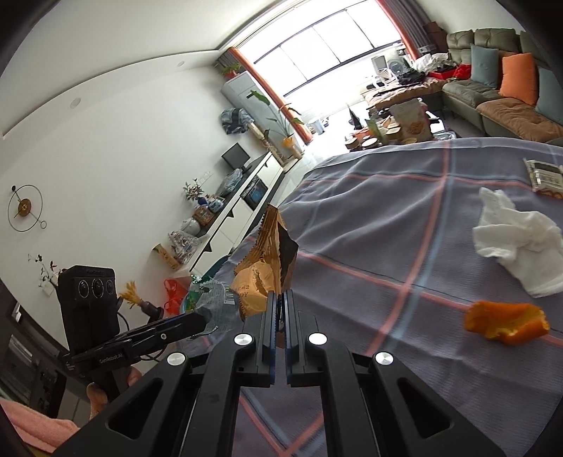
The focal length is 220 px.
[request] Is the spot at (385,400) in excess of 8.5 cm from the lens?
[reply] no
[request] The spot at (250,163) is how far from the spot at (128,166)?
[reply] 166 cm
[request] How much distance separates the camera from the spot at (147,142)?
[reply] 180 cm
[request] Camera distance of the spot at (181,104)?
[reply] 218 cm
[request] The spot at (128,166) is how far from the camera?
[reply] 162 cm
